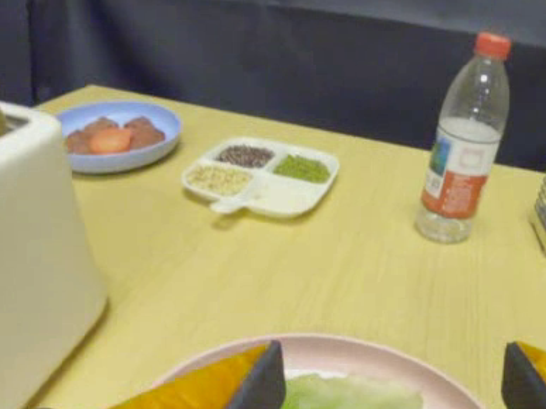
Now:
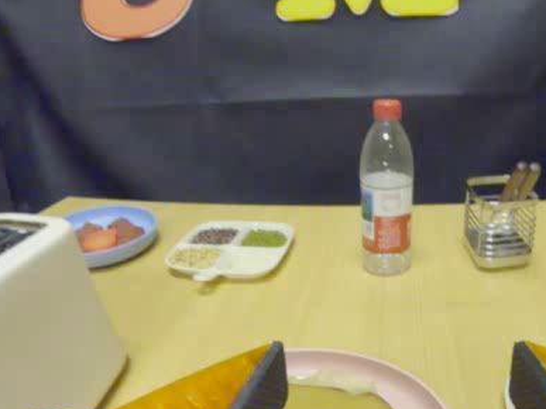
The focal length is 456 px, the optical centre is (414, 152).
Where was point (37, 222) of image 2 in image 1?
[22, 117]
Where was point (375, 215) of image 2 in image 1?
[448, 169]
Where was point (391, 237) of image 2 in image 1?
[459, 199]
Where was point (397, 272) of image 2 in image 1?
[452, 242]
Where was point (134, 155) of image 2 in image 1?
[174, 49]
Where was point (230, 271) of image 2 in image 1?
[256, 204]
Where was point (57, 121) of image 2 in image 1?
[95, 10]
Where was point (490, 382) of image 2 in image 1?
hidden
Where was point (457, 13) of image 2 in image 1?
out of view
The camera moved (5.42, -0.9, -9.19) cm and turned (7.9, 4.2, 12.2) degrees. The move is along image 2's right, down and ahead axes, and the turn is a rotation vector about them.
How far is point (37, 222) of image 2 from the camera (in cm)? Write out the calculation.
Match in image 1: (22, 117)
Lens distortion: too large to triangulate
Depth ≈ 25.9 cm
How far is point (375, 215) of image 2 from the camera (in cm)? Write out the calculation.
Match in image 1: (448, 169)
Lens distortion: too large to triangulate
Depth ≈ 51.7 cm
